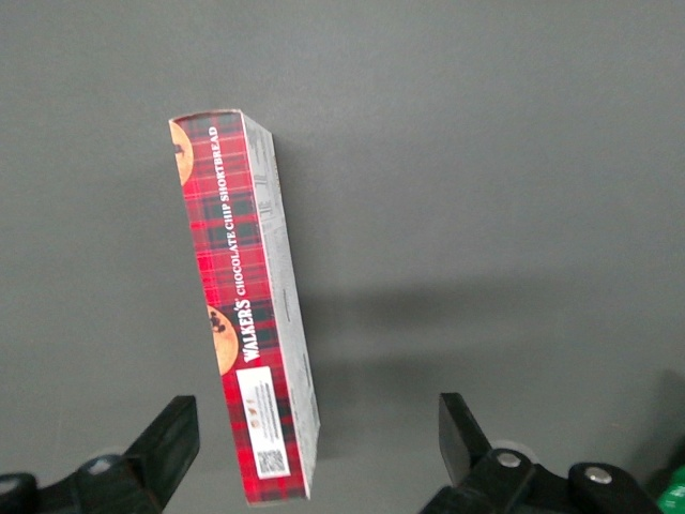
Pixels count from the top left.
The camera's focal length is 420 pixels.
How far off are the gripper fingertips from the red plaid box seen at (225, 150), in inches? about 5.5 inches
